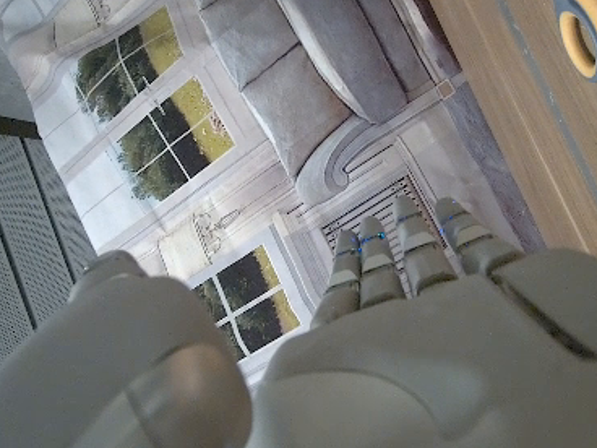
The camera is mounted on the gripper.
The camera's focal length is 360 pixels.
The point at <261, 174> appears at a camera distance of 74.3 centimeters.
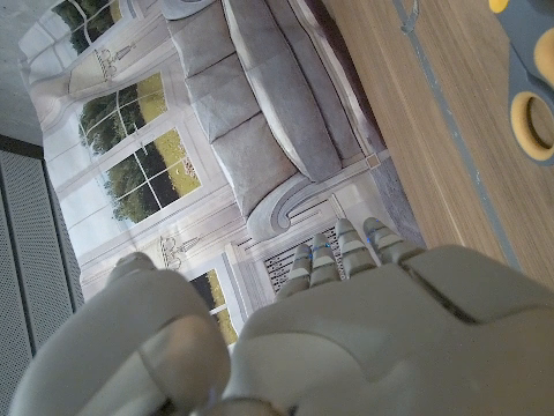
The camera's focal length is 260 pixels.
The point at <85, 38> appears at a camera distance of 81.5 centimeters.
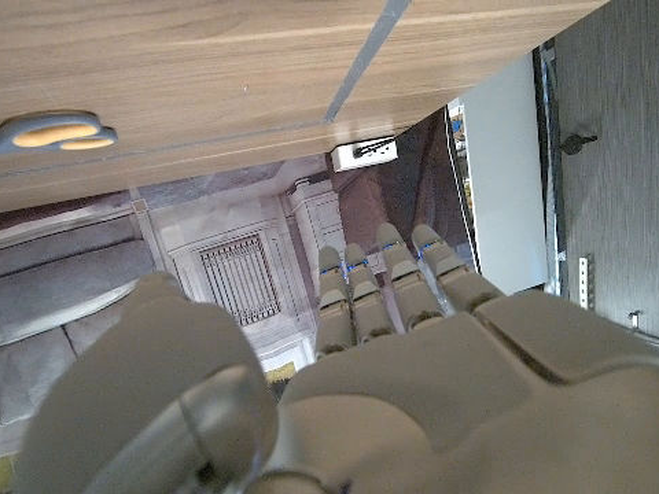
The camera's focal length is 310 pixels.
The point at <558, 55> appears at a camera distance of 153.6 centimeters.
